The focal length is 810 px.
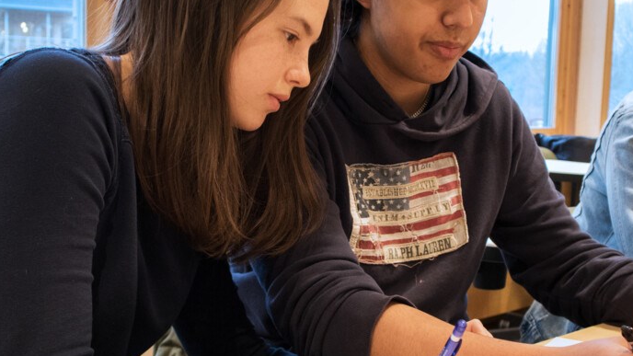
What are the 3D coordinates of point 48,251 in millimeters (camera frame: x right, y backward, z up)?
(-239, -734, -66)

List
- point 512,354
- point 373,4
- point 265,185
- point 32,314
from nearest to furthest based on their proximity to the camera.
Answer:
point 32,314
point 512,354
point 265,185
point 373,4

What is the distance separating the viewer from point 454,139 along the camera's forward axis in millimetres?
1333

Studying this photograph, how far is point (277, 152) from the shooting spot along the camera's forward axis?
1.07m

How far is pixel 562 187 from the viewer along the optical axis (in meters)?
3.90

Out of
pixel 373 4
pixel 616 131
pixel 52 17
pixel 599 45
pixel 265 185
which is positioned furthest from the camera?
pixel 599 45

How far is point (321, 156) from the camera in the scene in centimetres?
120

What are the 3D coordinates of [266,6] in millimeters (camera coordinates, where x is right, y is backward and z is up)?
(-56, -935, 193)

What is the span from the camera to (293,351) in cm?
117

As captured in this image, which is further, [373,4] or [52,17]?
[52,17]

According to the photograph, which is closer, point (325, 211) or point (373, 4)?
point (325, 211)

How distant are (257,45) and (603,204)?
103cm

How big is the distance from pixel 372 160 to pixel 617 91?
4038 millimetres

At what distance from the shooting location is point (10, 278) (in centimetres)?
72

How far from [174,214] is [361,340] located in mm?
263

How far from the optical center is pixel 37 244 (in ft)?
2.40

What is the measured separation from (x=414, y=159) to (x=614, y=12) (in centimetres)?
373

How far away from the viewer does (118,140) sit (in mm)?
861

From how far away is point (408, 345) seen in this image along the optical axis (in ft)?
3.04

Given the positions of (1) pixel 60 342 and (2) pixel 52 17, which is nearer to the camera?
(1) pixel 60 342

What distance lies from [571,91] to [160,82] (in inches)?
163

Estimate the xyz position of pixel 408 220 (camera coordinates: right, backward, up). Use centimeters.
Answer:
(14, -125, -7)

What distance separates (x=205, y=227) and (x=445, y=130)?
20.1 inches
